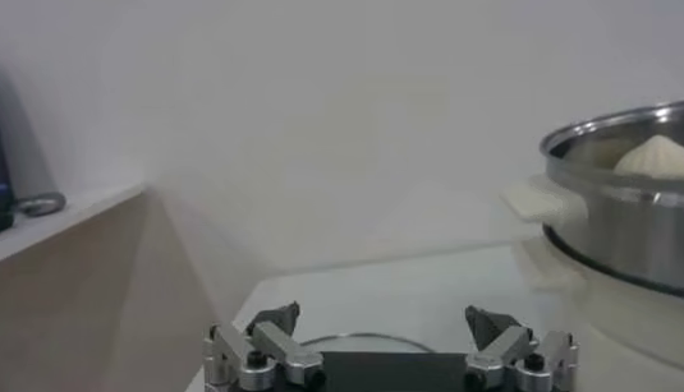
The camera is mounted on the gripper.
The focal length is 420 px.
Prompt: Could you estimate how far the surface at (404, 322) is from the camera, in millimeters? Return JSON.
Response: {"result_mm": 541}

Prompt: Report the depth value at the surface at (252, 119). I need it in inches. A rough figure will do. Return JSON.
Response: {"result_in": 28}

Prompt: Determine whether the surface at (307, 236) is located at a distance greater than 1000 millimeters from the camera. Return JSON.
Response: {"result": false}

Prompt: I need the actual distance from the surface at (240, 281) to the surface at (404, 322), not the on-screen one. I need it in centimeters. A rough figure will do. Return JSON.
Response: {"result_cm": 37}

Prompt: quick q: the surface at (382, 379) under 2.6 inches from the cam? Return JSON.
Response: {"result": false}

